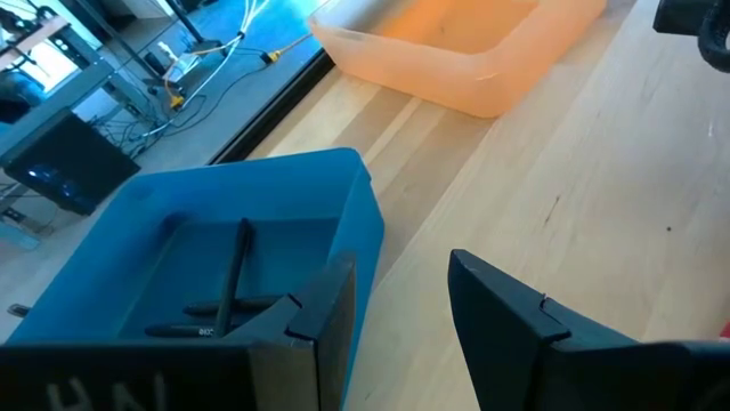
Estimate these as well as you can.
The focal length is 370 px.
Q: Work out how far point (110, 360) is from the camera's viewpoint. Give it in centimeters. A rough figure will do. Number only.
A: 3
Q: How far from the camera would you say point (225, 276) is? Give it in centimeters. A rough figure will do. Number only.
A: 29
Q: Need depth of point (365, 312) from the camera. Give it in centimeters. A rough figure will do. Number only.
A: 25
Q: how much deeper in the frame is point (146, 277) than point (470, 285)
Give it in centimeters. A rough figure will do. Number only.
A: 26
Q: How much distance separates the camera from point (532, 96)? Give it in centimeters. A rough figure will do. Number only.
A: 31
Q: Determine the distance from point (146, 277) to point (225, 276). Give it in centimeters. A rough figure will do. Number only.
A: 11
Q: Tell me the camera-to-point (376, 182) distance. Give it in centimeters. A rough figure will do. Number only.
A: 32
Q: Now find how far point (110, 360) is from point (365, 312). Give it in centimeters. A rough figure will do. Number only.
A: 22
